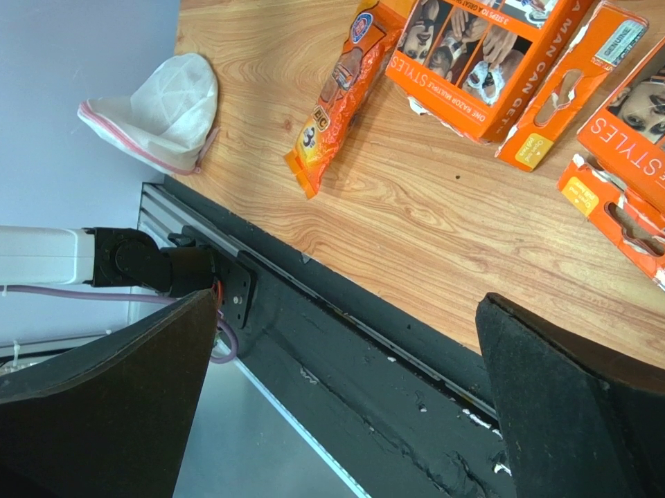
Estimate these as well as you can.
depth of point column 588, row 196: 234 mm
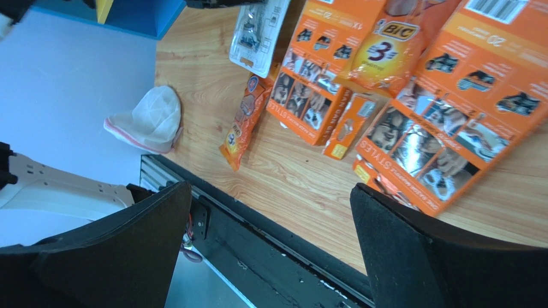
depth of point column 445, row 148: 232 mm
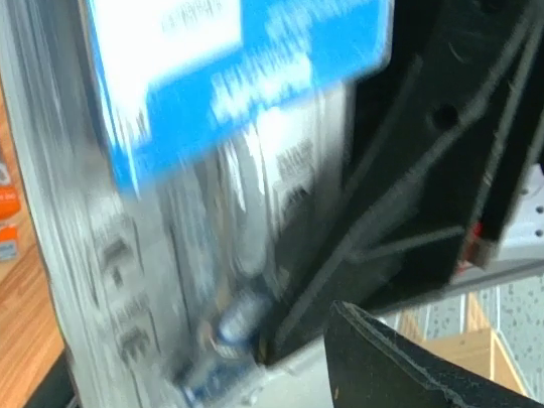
depth of point column 341, row 95: 188 mm
